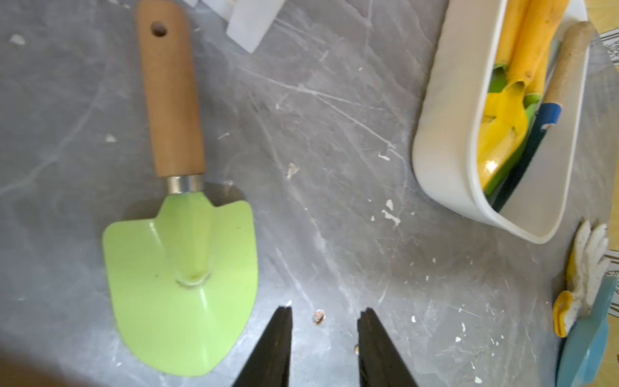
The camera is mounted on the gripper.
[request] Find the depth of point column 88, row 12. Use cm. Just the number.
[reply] 12.2
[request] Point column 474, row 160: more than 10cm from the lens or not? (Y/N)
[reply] Y
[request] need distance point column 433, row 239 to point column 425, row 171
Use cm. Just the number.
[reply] 7.8
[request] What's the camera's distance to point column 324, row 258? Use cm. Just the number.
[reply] 19.2
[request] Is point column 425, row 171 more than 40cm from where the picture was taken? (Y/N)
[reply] N
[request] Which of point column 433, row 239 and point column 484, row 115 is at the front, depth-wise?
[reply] point column 484, row 115
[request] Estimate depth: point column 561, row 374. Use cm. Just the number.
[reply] 39.5
